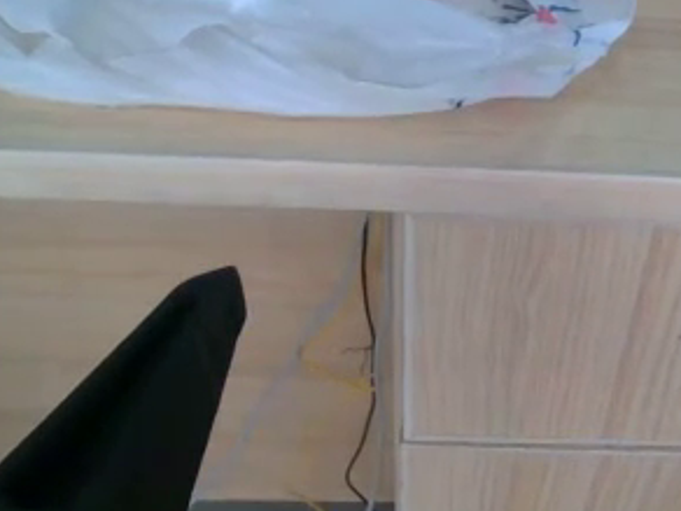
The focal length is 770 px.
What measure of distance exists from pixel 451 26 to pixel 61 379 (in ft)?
3.213

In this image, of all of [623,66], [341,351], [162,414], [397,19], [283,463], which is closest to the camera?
[162,414]

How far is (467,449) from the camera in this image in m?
0.352

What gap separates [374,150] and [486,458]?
169 mm

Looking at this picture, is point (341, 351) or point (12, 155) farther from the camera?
point (341, 351)

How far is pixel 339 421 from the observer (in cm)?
106.3

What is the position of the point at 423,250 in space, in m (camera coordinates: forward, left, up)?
(0.275, -0.030, 0.002)

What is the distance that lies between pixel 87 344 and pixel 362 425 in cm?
36.5

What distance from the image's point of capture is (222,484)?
120.4cm

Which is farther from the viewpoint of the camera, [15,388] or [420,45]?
[15,388]

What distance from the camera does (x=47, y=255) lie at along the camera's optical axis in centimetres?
95.1

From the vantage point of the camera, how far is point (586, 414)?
325mm

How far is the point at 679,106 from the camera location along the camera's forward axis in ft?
0.914

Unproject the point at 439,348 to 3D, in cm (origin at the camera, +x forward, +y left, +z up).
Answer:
(30.9, -4.1, -3.8)

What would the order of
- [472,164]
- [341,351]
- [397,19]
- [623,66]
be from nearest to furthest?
[397,19] < [472,164] < [623,66] < [341,351]

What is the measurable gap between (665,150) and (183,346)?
201mm

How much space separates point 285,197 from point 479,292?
78 mm

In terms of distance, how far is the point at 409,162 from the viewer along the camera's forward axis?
0.258m

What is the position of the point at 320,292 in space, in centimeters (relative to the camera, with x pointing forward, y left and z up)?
(92.6, 1.9, -4.5)

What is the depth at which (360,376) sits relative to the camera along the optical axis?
100.5 cm

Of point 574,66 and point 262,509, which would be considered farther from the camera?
point 262,509

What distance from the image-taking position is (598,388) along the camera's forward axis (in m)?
0.310
